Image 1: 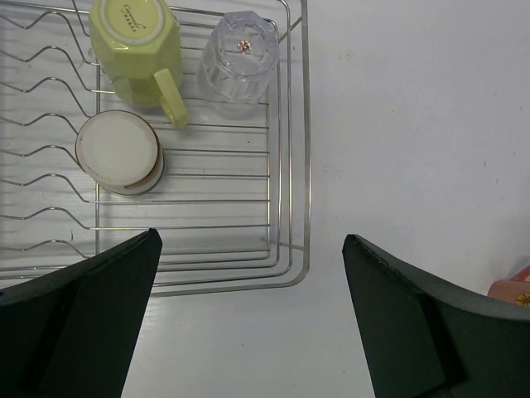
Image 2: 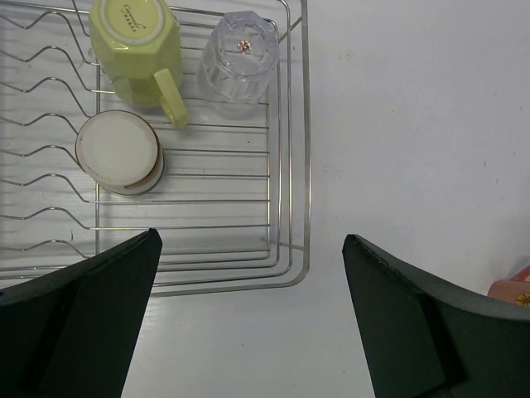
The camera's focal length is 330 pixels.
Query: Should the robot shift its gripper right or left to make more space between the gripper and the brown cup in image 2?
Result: right
